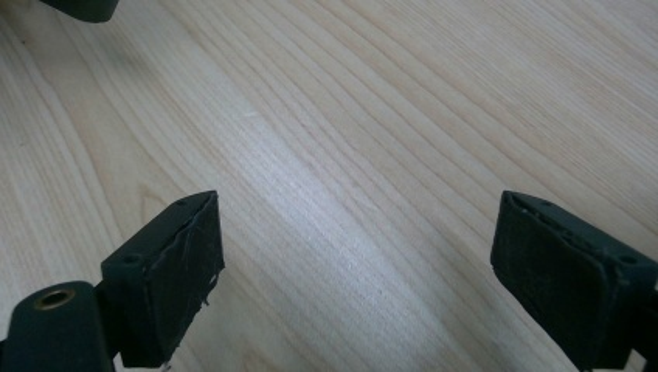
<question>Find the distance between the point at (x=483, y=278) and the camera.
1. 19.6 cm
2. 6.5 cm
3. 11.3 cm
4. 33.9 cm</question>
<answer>3</answer>
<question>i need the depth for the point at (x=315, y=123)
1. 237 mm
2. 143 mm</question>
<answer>2</answer>
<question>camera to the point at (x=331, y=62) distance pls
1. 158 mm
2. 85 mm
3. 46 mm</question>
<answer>1</answer>
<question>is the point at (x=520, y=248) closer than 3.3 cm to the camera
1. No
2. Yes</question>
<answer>1</answer>
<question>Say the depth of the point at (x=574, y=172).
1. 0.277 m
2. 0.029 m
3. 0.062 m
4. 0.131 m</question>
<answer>4</answer>
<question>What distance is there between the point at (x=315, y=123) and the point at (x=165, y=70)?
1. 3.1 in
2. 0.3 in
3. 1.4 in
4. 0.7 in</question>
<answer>1</answer>
